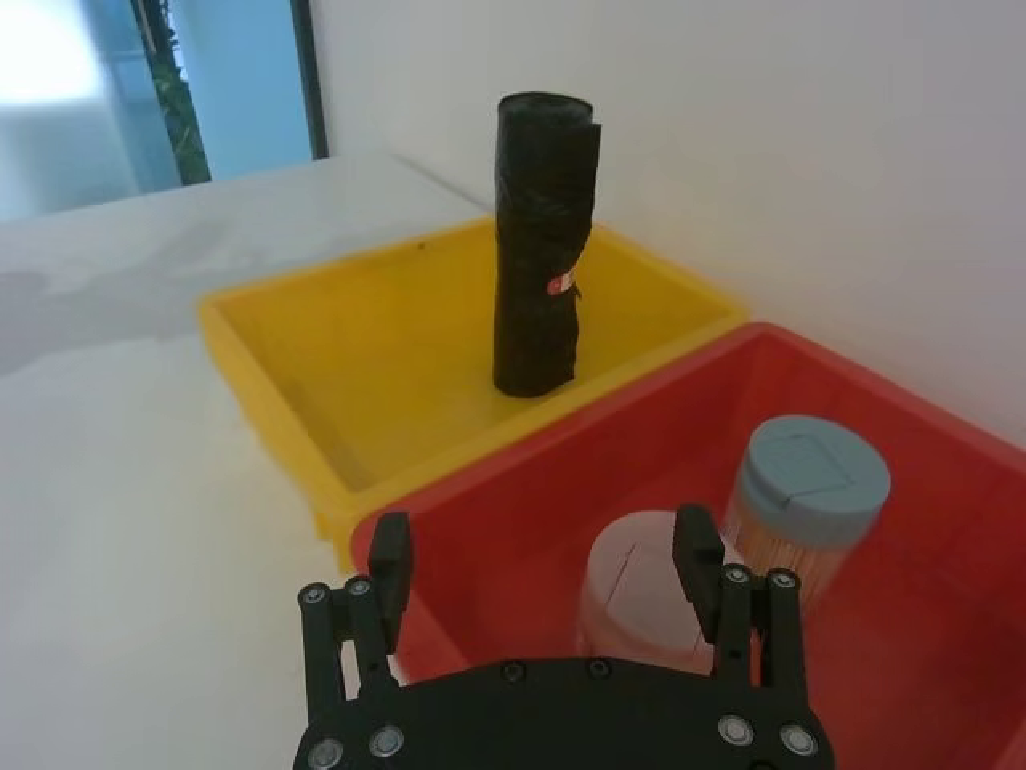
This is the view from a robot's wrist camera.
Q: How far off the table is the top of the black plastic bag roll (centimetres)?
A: 16.5
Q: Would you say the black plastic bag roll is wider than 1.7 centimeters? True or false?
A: true
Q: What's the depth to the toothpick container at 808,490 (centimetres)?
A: 21.8
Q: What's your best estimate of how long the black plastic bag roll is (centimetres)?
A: 16.2
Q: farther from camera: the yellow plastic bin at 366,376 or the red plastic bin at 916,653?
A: yellow plastic bin
